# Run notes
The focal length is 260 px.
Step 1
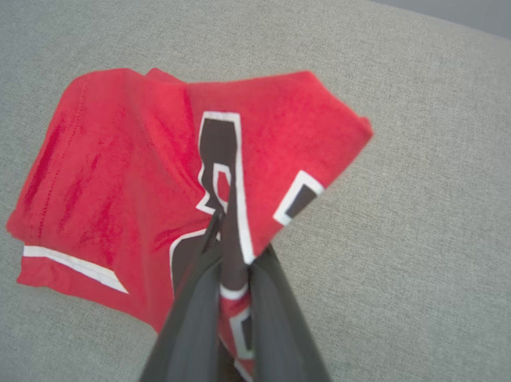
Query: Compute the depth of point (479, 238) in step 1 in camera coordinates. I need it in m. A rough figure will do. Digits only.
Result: 0.22
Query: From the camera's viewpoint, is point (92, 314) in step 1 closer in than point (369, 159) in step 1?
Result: Yes.
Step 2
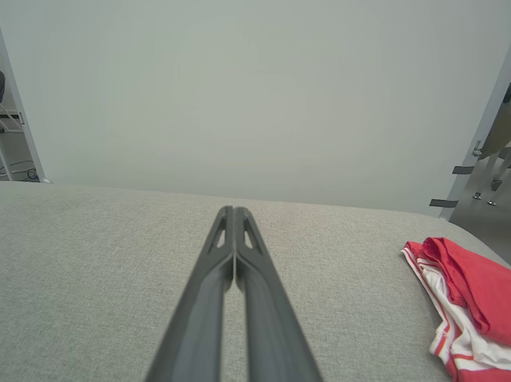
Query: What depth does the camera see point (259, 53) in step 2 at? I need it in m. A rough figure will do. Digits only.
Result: 0.58
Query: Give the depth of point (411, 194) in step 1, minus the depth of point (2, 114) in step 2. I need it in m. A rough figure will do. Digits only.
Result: -2.07
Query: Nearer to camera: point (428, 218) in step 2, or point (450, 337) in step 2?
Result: point (450, 337) in step 2
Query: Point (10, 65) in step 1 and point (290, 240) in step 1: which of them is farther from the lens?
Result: point (10, 65) in step 1
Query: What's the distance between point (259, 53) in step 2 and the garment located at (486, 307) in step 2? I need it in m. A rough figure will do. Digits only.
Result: 0.57
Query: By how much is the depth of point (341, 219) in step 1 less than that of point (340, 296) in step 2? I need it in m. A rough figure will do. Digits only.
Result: 0.08
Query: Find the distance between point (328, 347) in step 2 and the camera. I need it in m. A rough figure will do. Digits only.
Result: 0.24
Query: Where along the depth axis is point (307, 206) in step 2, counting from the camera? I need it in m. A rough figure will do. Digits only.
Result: 0.50
